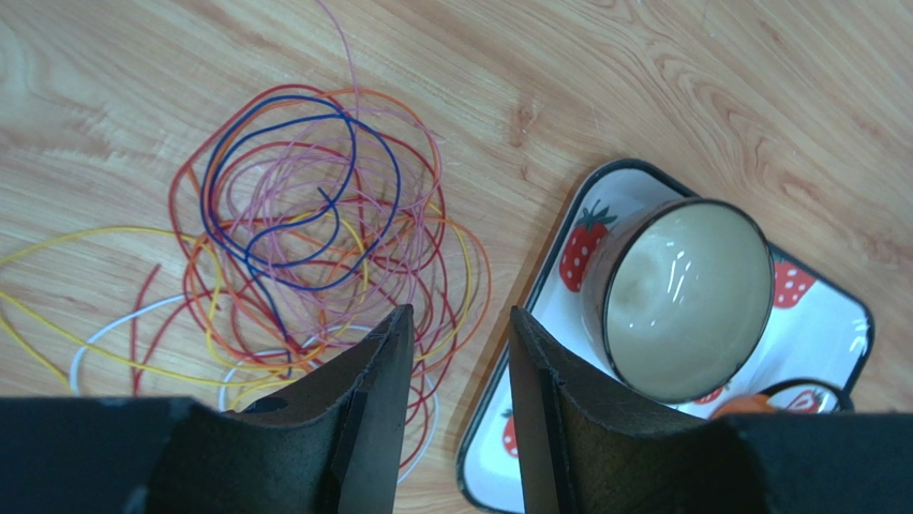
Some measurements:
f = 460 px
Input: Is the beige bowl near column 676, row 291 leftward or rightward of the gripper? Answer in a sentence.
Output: With the gripper as reference, the beige bowl sits to the right.
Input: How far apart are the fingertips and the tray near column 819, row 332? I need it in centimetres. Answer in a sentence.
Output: The distance from the fingertips to the tray is 42.6 centimetres.
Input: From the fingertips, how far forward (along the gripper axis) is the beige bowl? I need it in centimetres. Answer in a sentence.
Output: Counting only the direction the gripper points, the beige bowl is ahead of the jaw tips by 11.3 centimetres.
